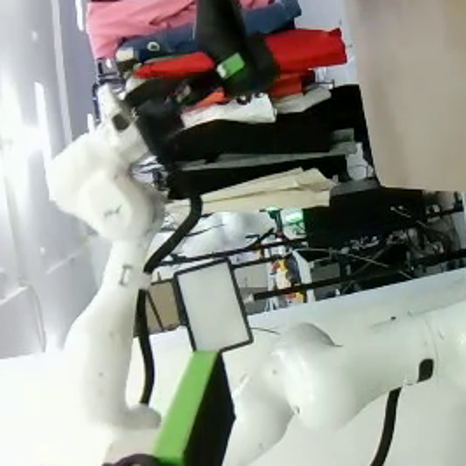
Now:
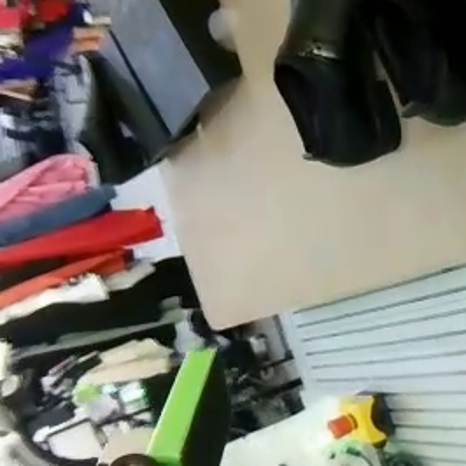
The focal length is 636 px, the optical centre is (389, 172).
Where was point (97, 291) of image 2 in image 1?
[266, 112]
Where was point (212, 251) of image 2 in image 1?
[395, 103]
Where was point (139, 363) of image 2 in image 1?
[300, 192]
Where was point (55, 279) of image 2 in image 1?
[223, 95]
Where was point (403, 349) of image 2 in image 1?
out of view
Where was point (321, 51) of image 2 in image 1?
out of view
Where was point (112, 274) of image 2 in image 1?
[287, 96]
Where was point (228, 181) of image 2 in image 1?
[424, 19]
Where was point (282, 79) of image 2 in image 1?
out of view
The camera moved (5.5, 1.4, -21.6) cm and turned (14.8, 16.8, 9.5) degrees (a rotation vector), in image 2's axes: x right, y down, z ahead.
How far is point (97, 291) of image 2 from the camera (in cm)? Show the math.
Match in image 1: (266, 112)
Lens distortion: too large to triangulate
Depth ≈ 211.0 cm
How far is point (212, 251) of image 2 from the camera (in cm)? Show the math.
Match in image 1: (395, 103)
Lens distortion: too large to triangulate
Depth ≈ 119.2 cm
